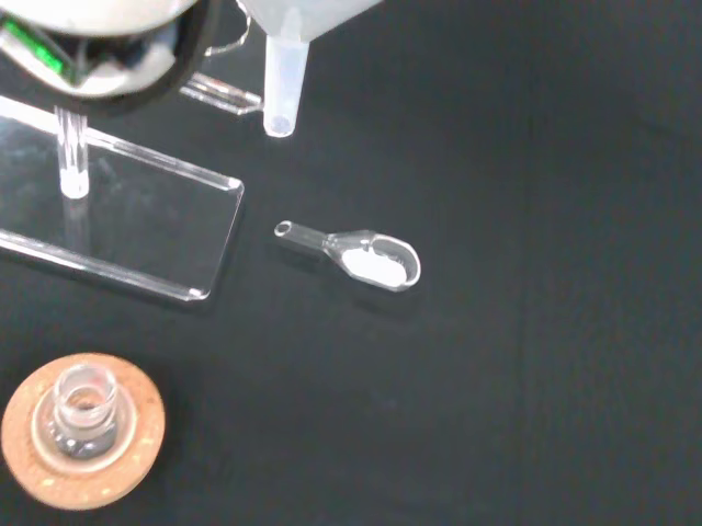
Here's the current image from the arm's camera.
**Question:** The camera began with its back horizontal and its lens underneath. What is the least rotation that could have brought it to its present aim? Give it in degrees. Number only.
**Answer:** 32

